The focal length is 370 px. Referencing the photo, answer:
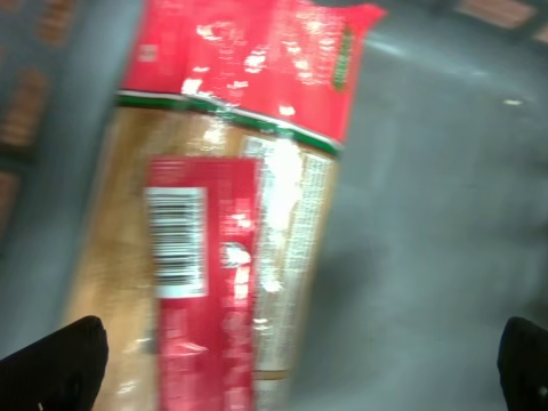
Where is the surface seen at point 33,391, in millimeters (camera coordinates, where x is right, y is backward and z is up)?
(-45, -71, -34)

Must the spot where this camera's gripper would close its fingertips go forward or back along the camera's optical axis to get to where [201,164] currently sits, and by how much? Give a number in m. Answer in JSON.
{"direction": "forward", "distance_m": 0.020}

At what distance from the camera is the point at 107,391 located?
119 millimetres

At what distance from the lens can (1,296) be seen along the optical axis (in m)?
0.143

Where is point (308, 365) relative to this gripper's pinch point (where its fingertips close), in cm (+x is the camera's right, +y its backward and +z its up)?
(1.0, -6.2, -3.4)

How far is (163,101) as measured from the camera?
123 mm

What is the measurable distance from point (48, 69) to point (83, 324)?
9.7 cm

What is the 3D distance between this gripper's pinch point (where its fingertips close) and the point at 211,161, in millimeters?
58

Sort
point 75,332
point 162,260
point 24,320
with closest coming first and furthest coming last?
point 75,332, point 162,260, point 24,320

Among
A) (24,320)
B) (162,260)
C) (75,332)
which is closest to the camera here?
(75,332)

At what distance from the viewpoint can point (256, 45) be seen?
12.6cm

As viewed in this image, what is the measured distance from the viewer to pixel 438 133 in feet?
0.522

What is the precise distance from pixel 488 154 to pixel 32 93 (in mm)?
182

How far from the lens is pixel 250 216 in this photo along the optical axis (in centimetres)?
11.9

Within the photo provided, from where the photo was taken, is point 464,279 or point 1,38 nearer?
point 1,38

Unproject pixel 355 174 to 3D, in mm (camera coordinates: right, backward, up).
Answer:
(35, -158, 14)

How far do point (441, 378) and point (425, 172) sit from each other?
92 mm

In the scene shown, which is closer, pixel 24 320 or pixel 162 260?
pixel 162 260

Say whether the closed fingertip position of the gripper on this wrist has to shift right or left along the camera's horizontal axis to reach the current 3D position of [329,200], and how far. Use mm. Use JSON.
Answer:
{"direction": "right", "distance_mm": 19}

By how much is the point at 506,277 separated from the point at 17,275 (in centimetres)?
20.2

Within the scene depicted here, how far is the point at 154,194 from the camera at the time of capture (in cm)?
11.2

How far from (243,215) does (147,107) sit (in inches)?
1.87

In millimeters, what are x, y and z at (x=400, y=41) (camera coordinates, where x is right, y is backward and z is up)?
(54, -156, 70)

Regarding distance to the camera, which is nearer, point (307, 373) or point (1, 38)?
point (1, 38)

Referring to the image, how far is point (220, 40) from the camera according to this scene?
125mm

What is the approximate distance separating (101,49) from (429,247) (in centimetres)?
15.9

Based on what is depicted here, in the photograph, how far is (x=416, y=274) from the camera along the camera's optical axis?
0.524 feet
